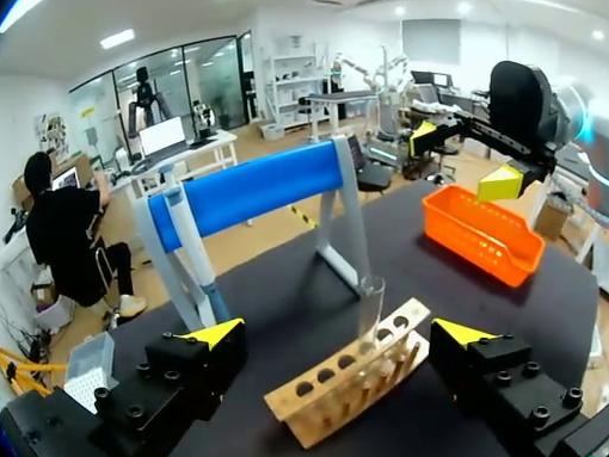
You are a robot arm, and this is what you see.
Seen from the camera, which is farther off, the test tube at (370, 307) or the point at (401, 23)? The point at (401, 23).
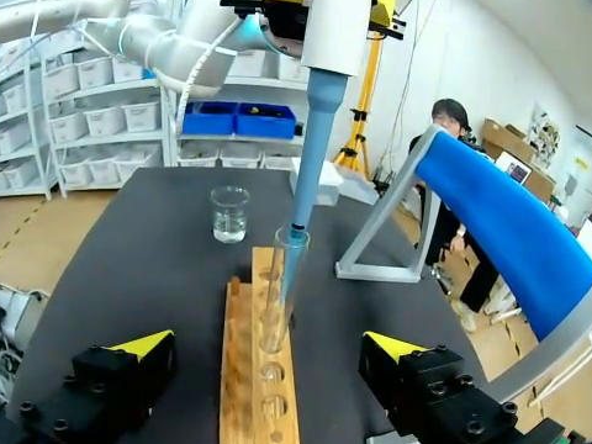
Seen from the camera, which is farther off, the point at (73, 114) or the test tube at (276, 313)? The point at (73, 114).
